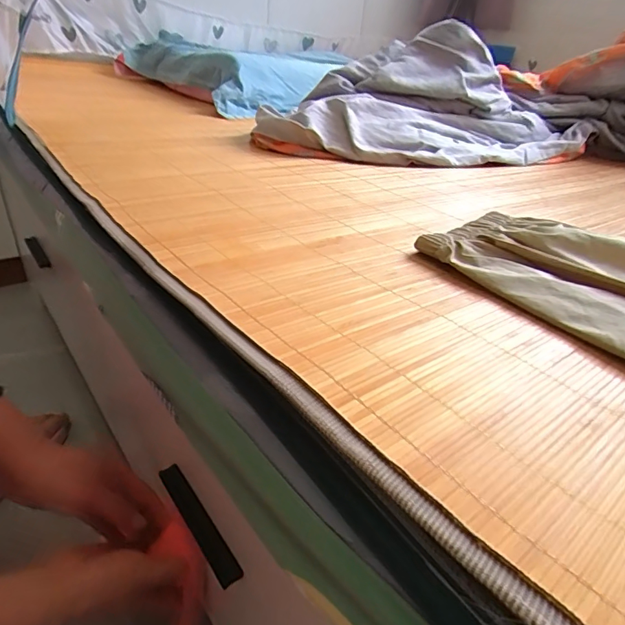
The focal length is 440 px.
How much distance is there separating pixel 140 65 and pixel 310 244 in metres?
0.994

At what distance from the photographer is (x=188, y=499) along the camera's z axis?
0.370 meters

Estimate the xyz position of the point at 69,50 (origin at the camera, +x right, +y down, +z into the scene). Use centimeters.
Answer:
(-56.7, -61.2, 102.2)

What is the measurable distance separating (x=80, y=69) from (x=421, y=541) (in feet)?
4.060

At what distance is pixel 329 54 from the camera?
4.311 ft

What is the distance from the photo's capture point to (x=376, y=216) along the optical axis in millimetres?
404

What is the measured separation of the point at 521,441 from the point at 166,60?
1108 mm

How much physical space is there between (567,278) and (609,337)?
0.186 ft

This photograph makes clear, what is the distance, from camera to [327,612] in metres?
0.165

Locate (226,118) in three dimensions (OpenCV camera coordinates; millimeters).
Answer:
(-160, -362, 817)

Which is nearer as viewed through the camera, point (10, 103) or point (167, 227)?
point (167, 227)

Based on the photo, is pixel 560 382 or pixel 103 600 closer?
pixel 560 382

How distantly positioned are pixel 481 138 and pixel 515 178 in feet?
0.413

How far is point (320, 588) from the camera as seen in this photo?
168 mm

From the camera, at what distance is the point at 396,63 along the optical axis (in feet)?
2.308

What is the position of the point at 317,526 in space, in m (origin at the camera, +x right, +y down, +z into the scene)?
(0.002, 0.083, 0.170)

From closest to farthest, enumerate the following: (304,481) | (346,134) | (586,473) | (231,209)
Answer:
1. (304,481)
2. (586,473)
3. (231,209)
4. (346,134)

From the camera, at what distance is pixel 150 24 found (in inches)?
43.00

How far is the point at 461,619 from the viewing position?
0.132 meters

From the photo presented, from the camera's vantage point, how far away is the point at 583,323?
0.800 feet

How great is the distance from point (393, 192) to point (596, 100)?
61.6cm

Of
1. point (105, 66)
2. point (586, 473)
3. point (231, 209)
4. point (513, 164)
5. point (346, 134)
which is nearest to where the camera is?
point (586, 473)

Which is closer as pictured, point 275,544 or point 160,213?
point 275,544
